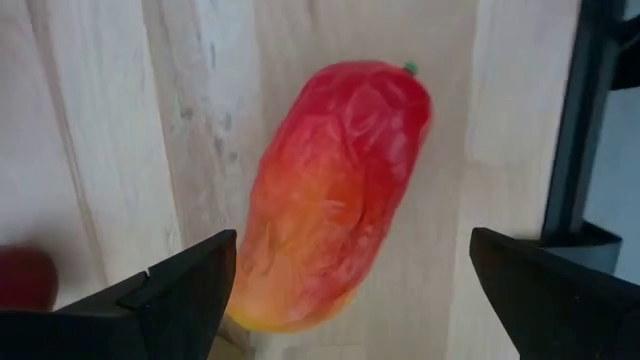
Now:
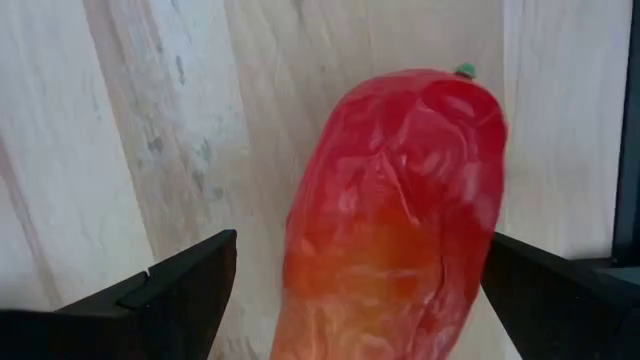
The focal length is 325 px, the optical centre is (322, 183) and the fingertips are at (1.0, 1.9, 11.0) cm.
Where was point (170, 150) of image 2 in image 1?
[198, 118]
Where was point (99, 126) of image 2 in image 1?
[142, 94]
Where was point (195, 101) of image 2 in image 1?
[223, 81]
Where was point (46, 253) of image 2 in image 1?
[89, 198]
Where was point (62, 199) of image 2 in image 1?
[106, 153]
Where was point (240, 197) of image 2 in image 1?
[251, 162]
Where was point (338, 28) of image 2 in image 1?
[342, 27]
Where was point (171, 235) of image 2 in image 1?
[192, 188]
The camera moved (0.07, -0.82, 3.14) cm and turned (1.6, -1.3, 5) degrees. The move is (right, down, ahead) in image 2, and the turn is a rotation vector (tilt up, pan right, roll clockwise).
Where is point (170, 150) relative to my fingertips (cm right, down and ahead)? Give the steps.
Same point in image 1: (198, 118)
Lens distortion: small
Without the rotation = (198, 118) rotated by (-1.6, 1.3, -5) degrees = (202, 138)
Parallax in x = 202 − 170 = 32 px
Pixels from centre = 202 − 322 = -120 px
Depth = (focal length × move right − pixels from centre × move ahead) / parallax = (325 × 0.07 − (-120) × 3.14) / 32 = (22.75 − (-376.8)) / 32 = 399.55 / 32 = 12.5 cm
Right of the camera = (x − centre x) × depth / focal length = (170 − 322) × 12.5 / 325 = -5.8 cm
Down from the camera = (y − centre y) × depth / focal length = (150 − 183) × 12.5 / 325 = -1.3 cm
From the fingertips = (right, down, depth) − fingertips = (-5.8, -1.3, 12.5) − (1.0, 1.9, 11.0) = (-6.8, -3.2, 1.5) cm
Is that point where the fingertips would close? no
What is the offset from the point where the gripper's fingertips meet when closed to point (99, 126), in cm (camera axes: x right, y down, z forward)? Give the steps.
Same point in image 1: (142, 94)
Lens distortion: small
Without the rotation = (142, 94) rotated by (-1.6, 1.3, -5) degrees = (146, 120)
Parallax in x = 146 − 99 = 47 px
Pixels from centre = 146 − 322 = -176 px
Depth = (focal length × move right − pixels from centre × move ahead) / parallax = (325 × 0.07 − (-176) × 3.14) / 47 = (22.75 − (-552.64)) / 47 = 575.39 / 47 = 12.2 cm
Right of the camera = (x − centre x) × depth / focal length = (99 − 322) × 12.2 / 325 = -8.4 cm
Down from the camera = (y − centre y) × depth / focal length = (126 − 183) × 12.2 / 325 = -2.1 cm
From the fingertips = (right, down, depth) − fingertips = (-8.4, -2.1, 12.2) − (1.0, 1.9, 11.0) = (-9.4, -4.0, 1.2) cm
Is that point where the fingertips would close? no
